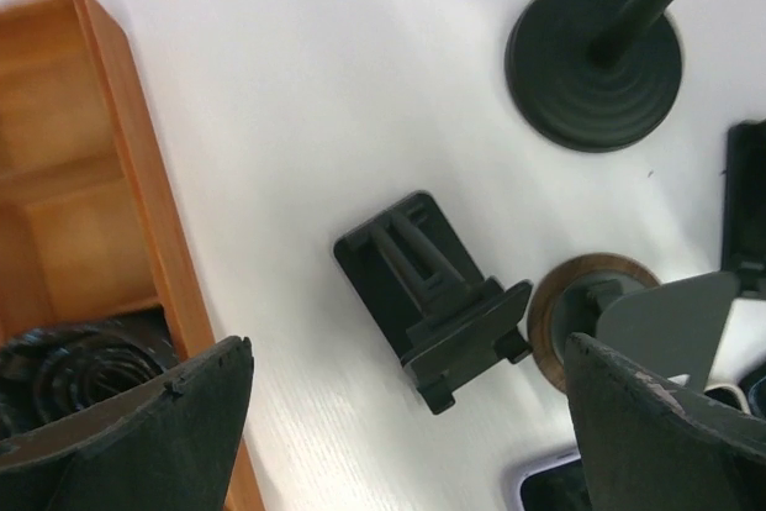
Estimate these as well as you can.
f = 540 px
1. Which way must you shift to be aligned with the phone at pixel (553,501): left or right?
Right.
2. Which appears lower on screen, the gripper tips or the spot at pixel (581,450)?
The spot at pixel (581,450).
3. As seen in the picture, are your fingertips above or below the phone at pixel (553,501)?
Above.
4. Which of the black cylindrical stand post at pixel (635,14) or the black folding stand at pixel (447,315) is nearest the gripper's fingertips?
The black folding stand.
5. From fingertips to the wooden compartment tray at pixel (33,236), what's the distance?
28.1 cm.
